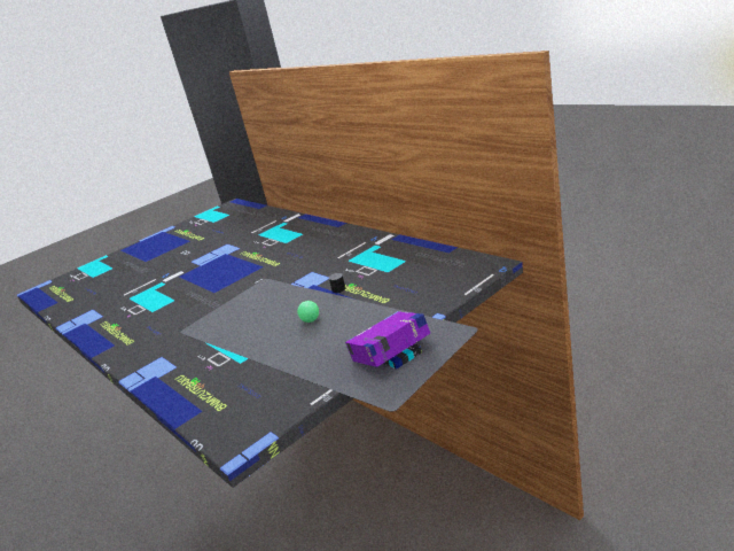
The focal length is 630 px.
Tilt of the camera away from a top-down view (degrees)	64
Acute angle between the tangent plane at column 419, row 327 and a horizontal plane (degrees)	75
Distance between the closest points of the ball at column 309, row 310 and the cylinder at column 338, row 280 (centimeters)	9.1
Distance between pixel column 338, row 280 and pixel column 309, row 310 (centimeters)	13.2
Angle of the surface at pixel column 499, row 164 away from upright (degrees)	0
